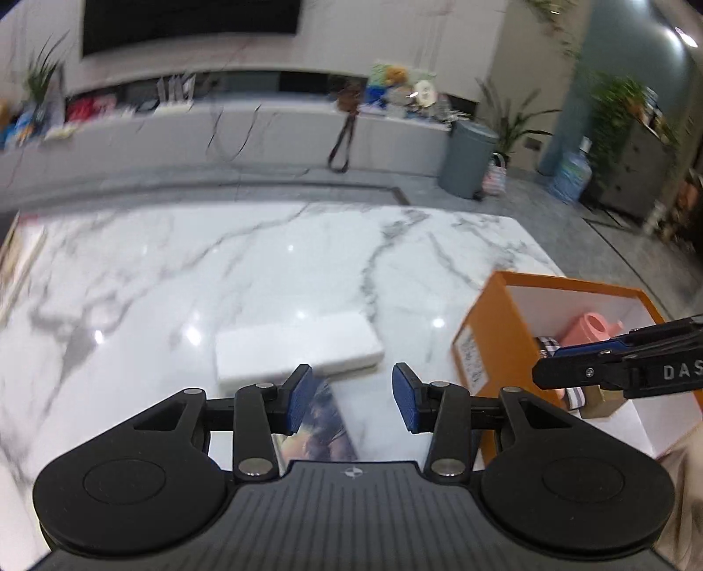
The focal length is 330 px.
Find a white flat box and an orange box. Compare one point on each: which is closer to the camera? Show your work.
White flat box: at (299, 349), depth ≈ 28.8 cm
Orange box: at (497, 334), depth ≈ 24.5 cm
Depths: 24.5 < 28.8
Closer to the camera: orange box
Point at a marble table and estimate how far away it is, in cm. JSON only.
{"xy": [220, 272], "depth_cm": 38.4}
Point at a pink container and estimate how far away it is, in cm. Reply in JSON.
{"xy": [591, 330], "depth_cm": 30.6}
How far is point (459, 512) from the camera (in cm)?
4.7
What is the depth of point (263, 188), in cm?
140.3
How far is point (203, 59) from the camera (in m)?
1.268
